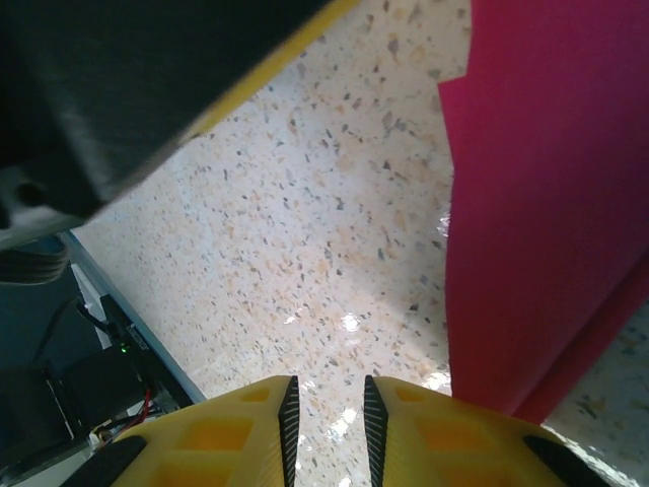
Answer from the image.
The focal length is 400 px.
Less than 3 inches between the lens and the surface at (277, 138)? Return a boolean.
False
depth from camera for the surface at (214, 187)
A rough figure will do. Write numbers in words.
Six inches.
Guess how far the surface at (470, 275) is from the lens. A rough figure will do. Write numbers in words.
Three inches.
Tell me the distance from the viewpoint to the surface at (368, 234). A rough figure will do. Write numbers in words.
Four inches.
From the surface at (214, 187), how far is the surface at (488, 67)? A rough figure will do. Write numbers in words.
Five inches.
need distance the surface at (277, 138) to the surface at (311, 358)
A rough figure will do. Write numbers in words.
Three inches.
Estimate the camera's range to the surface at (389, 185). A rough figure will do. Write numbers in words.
Four inches.
